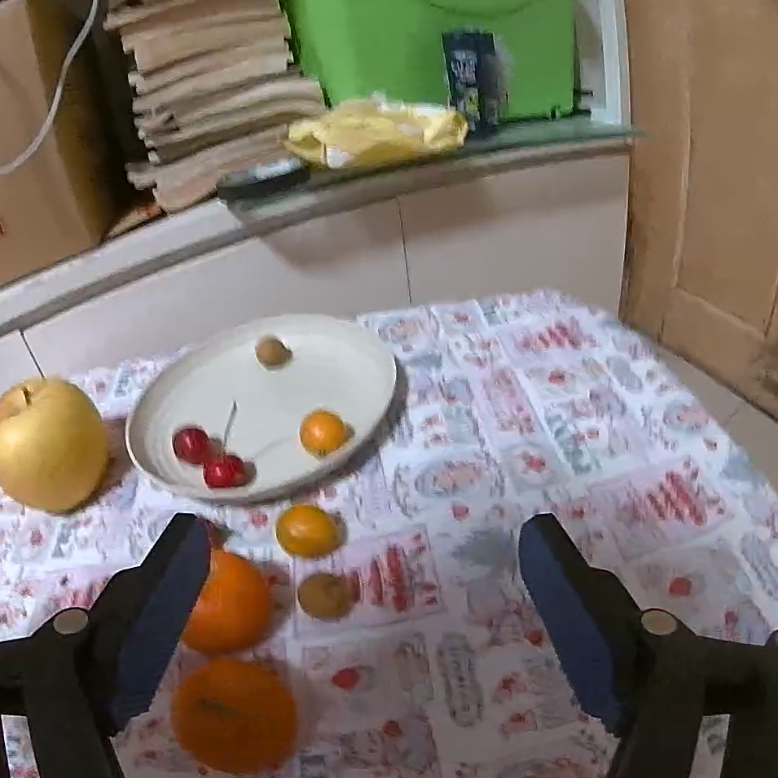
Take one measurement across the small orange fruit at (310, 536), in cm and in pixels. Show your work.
Real size ≈ 2.9 cm
Edges: (310, 504), (310, 560)
Size in the image = 560 - 504 = 56 px
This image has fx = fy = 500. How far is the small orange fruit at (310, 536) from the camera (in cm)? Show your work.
Distance = focal length × real size / size in the image = 500 × 2.9 / 56 = 25.9 cm
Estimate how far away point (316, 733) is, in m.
0.17
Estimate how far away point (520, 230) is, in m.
0.63
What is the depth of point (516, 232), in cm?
62.8
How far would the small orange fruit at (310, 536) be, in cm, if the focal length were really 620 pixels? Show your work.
Distance = focal length × real size / size in the image = 620 × 2.9 / 56 = 32.1 cm
